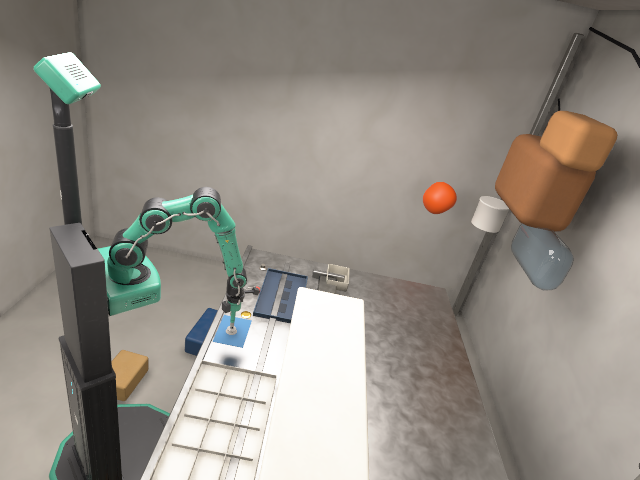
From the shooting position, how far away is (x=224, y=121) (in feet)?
10.360

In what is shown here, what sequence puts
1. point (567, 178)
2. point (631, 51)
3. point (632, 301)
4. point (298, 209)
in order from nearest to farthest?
point (632, 301) → point (567, 178) → point (631, 51) → point (298, 209)

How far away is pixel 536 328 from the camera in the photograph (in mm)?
2606

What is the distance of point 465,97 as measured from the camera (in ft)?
9.683

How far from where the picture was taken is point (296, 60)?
2.918 m

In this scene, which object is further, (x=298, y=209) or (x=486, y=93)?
(x=298, y=209)

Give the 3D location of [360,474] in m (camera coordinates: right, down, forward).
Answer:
(0.111, 0.646, 1.155)

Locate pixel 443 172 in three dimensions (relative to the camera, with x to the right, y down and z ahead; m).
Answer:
(0.948, -0.518, 3.221)

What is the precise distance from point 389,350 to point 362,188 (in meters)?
1.682

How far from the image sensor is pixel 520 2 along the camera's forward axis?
2658 millimetres

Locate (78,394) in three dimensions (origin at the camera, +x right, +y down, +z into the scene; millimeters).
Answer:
(-837, 535, 1454)

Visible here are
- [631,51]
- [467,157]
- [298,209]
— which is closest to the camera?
[631,51]

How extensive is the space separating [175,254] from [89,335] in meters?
2.463

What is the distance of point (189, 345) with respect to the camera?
272.3 centimetres

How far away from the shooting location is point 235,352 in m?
1.728

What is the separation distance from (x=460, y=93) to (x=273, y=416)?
255.1 cm

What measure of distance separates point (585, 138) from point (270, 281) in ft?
5.382

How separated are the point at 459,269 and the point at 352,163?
4.358 ft

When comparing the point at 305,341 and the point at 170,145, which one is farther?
the point at 170,145

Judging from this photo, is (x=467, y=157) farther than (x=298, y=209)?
No

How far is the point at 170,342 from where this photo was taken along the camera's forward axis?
282.7cm

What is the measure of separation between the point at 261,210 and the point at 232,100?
89.3 cm

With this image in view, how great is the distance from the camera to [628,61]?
227.2 centimetres
